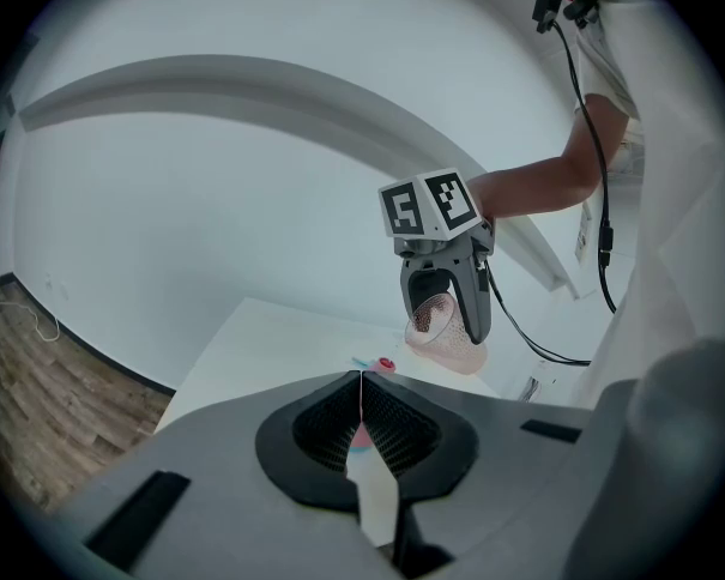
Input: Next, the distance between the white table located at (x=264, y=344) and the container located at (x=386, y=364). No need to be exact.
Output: 29 centimetres.
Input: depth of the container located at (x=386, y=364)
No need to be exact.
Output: 23 centimetres.
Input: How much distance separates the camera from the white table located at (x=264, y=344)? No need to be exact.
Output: 37 centimetres.
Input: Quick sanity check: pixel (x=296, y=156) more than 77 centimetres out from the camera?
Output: No.
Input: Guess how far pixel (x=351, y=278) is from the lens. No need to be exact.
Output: 68 centimetres.
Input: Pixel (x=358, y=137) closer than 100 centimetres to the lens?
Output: Yes.
